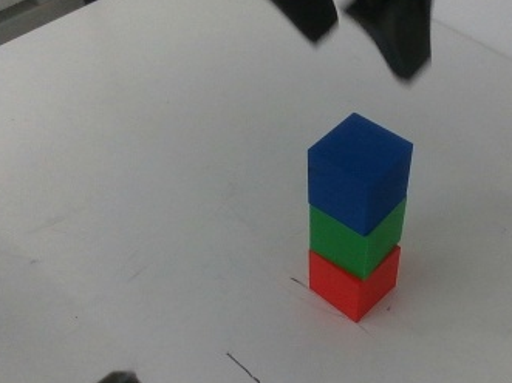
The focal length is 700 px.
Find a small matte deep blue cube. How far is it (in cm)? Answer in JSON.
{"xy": [362, 155], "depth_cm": 45.1}
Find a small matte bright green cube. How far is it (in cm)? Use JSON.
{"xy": [354, 250], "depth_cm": 49.1}
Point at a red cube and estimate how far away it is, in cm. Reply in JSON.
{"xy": [351, 294], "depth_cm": 52.6}
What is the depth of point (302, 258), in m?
0.58
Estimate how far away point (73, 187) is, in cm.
63.3
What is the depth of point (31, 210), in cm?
61.4
